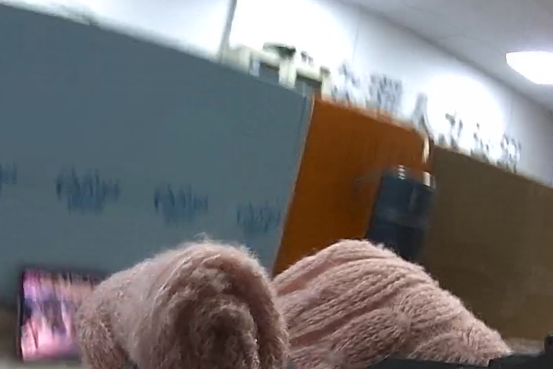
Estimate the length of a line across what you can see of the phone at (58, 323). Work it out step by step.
Real span ~ 7.4 cm
Endpoints: (56, 359), (62, 272)
Apparent span = sqrt((62 - 56)**2 + (359 - 272)**2) = 87 px
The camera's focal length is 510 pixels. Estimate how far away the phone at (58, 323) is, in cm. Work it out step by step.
Distance = focal length * real span / apparent span = 510 * 7.4 / 87 = 43.4 cm
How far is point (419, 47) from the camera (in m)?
4.399
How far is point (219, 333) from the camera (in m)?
0.113
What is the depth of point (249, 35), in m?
3.968
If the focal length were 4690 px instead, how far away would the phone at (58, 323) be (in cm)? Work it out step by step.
Distance = focal length * real span / apparent span = 4690 * 7.4 / 87 = 398.9 cm
